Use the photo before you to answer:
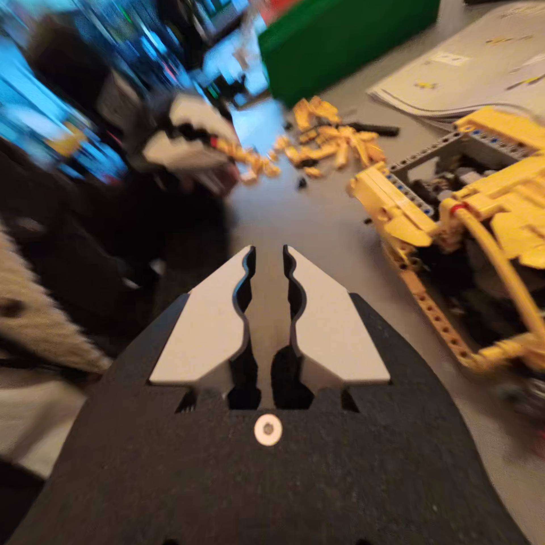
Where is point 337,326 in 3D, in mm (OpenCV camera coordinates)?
(23, 19, 80)

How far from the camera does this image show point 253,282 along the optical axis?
0.245 m

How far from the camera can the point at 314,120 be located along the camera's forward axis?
38.0 cm

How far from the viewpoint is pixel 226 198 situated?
1.207ft

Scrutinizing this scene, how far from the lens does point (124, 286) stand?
293 millimetres

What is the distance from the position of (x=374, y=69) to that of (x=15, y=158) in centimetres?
49.8

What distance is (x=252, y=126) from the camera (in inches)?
19.20

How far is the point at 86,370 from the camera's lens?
8.26 inches

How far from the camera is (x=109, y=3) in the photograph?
263.5 cm

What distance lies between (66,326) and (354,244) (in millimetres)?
264

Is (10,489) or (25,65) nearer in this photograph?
(10,489)

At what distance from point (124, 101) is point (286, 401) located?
308mm

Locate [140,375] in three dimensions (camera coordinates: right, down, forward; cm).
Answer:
(-3.7, 2.9, 6.4)

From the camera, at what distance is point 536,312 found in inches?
3.68

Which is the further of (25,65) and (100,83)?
(25,65)

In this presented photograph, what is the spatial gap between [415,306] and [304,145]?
29.3 centimetres

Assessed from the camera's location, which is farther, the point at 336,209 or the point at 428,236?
the point at 336,209

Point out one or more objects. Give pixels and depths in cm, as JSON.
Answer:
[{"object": "green box", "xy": [339, 38], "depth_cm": 36.5}, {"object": "car", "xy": [457, 218], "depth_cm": 12.5}]
